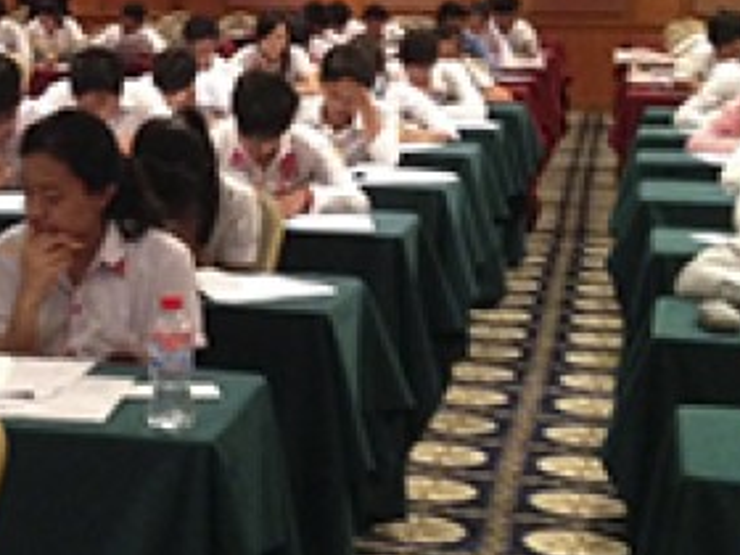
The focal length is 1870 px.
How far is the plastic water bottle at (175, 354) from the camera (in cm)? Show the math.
Edge pixels: (175, 293), (169, 431)
Physical span ≈ 25.9 cm
Span in the image = √((175 − 169)² + (431 − 293)²) = 138 px
Distance = focal length × physical span ÷ span in the image = 1870 × 25.9 ÷ 138 = 351.0 cm
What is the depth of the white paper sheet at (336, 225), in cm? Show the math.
Edge pixels: (285, 224), (376, 224)
Physical span ≈ 27.8 cm
Span in the image = 376 − 285 = 91 px
Distance = focal length × physical span ÷ span in the image = 1870 × 27.8 ÷ 91 = 571.3 cm
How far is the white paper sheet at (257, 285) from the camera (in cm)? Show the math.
Edge pixels: (197, 284), (336, 294)
Physical span ≈ 34.4 cm
Span in the image = √((336 − 197)² + (294 − 284)²) = 139 px
Distance = focal length × physical span ÷ span in the image = 1870 × 34.4 ÷ 139 = 462.8 cm
